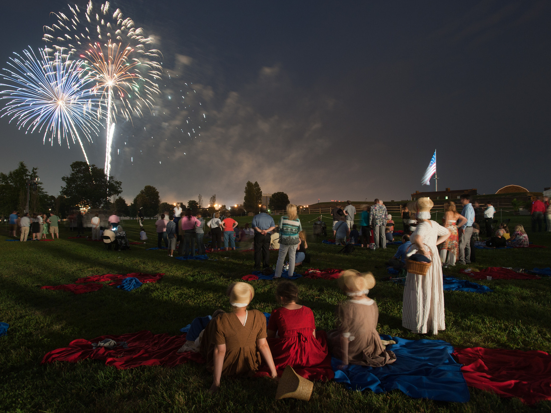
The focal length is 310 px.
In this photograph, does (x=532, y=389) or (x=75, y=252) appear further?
(x=75, y=252)

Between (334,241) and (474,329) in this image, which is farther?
(334,241)

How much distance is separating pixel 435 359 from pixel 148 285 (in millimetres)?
6749

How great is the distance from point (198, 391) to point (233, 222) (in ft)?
39.5

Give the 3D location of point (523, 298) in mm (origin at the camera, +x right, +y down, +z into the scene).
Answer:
(4941, 1839, 6170)

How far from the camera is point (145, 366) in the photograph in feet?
11.8

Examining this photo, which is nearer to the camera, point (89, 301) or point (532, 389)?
point (532, 389)

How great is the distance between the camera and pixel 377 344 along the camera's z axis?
3.66 m

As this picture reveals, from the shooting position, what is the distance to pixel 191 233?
12.7m

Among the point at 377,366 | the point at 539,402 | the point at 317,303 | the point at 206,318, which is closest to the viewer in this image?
the point at 539,402

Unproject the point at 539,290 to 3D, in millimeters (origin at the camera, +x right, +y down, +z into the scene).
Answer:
(5687, 1819, 6681)

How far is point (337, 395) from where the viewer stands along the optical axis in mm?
2996

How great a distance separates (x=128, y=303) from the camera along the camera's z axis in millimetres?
6461

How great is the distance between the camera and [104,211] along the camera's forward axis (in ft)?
96.0

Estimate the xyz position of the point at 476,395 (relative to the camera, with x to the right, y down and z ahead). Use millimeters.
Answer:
(1919, 1804, 2941)

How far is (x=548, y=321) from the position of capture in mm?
4907

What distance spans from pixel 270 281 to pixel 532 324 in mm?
5201

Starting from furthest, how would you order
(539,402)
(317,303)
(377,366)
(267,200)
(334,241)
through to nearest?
(334,241), (267,200), (317,303), (377,366), (539,402)

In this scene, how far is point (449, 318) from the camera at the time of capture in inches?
202

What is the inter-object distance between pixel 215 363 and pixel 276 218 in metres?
43.0

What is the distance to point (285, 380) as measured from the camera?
2952 mm

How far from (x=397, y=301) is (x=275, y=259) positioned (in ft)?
20.2

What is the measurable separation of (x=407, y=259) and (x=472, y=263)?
692 cm
